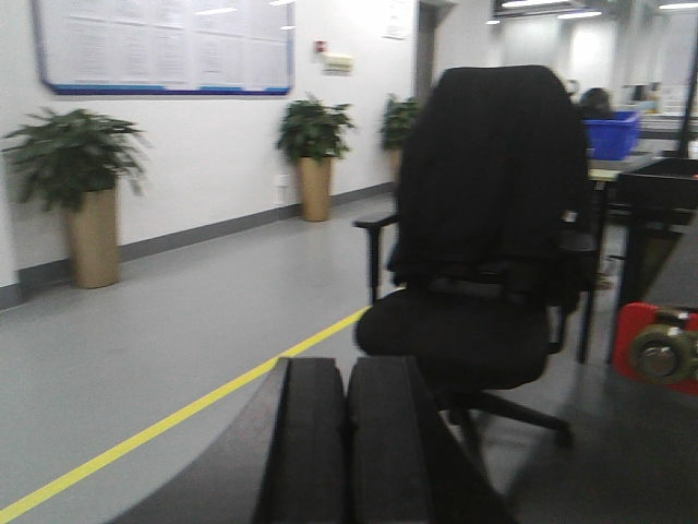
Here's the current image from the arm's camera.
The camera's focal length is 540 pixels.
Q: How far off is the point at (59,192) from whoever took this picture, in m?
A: About 2.91 m from the camera.
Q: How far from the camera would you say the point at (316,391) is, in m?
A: Approximately 0.10 m.
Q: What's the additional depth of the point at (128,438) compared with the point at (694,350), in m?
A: That's about 1.06 m.
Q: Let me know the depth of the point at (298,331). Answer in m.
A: Somewhere near 2.46 m.
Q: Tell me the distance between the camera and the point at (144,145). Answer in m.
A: It's roughly 3.53 m from the lens.
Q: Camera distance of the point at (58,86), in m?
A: It's about 3.13 m away.
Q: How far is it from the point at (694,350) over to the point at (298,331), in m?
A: They're about 1.95 m apart.
